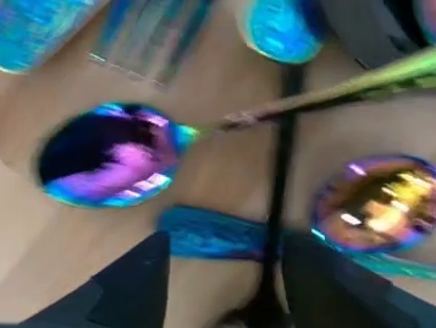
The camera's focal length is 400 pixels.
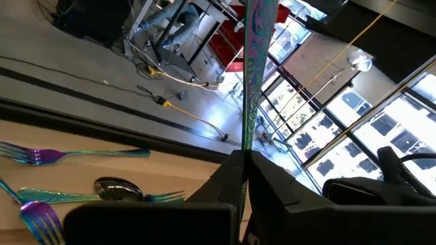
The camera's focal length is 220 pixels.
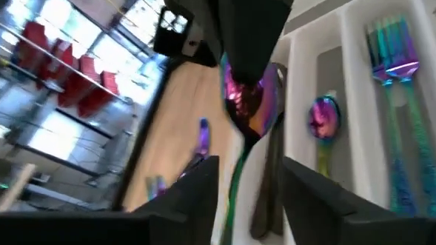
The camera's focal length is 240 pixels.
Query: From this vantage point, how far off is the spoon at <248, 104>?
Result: Estimated at 9.6 centimeters.
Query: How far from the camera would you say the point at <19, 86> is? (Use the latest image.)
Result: About 227.7 centimeters.
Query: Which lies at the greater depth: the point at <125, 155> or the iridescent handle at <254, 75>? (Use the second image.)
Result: The point at <125, 155> is further.
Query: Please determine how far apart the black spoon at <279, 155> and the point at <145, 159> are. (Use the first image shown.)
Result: About 4.0 centimeters apart.
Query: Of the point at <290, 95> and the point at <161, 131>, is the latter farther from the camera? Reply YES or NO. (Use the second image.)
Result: NO
